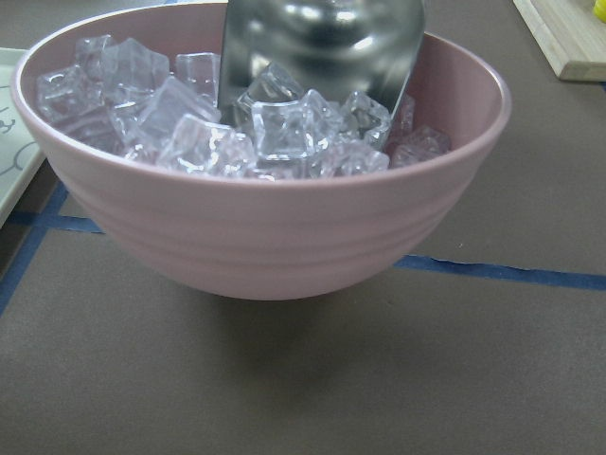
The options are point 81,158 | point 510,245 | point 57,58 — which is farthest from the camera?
point 510,245

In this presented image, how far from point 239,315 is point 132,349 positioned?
0.177 ft

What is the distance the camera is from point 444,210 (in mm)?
162

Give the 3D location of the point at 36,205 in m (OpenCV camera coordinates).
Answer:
(-0.162, -0.015, 0.266)

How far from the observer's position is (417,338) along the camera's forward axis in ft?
0.741

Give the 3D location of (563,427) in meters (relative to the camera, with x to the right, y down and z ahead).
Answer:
(0.121, 0.091, 0.203)

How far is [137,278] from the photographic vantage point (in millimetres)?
239

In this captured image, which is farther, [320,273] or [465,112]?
[465,112]

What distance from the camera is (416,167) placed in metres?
0.129

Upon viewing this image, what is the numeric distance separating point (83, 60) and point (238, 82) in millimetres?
68

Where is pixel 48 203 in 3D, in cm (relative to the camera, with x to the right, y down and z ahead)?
(-15.5, -1.6, 26.7)

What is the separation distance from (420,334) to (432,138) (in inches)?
3.94

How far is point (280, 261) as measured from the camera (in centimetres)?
14.2

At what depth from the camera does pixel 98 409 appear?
0.651 ft

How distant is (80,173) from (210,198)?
0.150 ft

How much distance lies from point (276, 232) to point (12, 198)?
20.6cm

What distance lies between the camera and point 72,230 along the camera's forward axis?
256mm

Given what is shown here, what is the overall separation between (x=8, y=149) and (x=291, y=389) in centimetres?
24.4

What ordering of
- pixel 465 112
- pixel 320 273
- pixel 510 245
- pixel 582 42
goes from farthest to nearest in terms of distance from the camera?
pixel 582 42 → pixel 510 245 → pixel 465 112 → pixel 320 273

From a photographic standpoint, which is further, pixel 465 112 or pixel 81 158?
pixel 465 112

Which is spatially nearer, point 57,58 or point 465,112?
point 57,58

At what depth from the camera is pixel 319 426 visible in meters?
0.199

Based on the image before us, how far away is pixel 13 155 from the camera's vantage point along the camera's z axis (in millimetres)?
288
